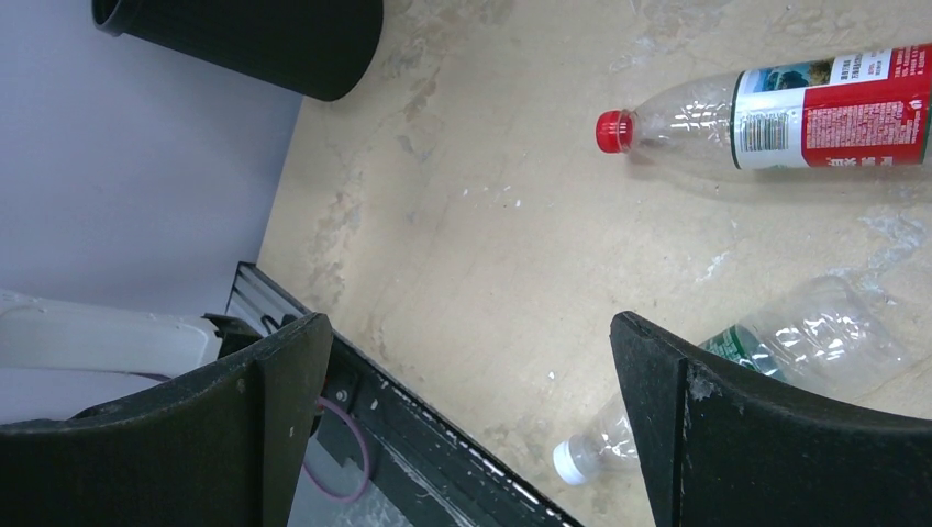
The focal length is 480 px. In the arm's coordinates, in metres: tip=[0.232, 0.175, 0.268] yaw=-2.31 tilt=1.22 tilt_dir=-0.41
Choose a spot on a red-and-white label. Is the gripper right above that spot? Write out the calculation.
Red-and-white label: pixel (833, 112)
Where the gripper would land: (706, 345)
Error right in the image: about 0.095 m
Error up in the image: about 0.120 m
Image right, in the arm's axes = (cos(yaw), sin(yaw)) = (cos(-2.31), sin(-2.31)) = (-0.674, -0.739)
Image up, in the arm's axes = (-sin(yaw), cos(yaw)) = (0.739, -0.674)
Move = error right * image right + error up * image up = 0.095 * (-0.674, -0.739) + 0.120 * (0.739, -0.674) = (0.025, -0.151) m
Goal = tip + move = (0.232, 0.175) + (0.025, -0.151) = (0.257, 0.024) m
Length of the move = sqrt(0.025^2 + (-0.151)^2) = 0.153 m
Lined up (within 0.02 m)? 0.153 >= 0.02, so no
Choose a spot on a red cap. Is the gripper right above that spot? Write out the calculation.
Red cap: pixel (612, 125)
Where the gripper would land: (706, 345)
Error right in the image: about -0.036 m
Error up in the image: about 0.162 m
Image right, in the arm's axes = (cos(yaw), sin(yaw)) = (cos(-2.31), sin(-2.31)) = (-0.674, -0.739)
Image up, in the arm's axes = (-sin(yaw), cos(yaw)) = (0.739, -0.674)
Move = error right * image right + error up * image up = -0.036 * (-0.674, -0.739) + 0.162 * (0.739, -0.674) = (0.144, -0.083) m
Goal = tip + move = (0.232, 0.175) + (0.144, -0.083) = (0.376, 0.092) m
Length of the move = sqrt(0.144^2 + (-0.083)^2) = 0.166 m
Lined up (within 0.02 m)? 0.166 >= 0.02, so no
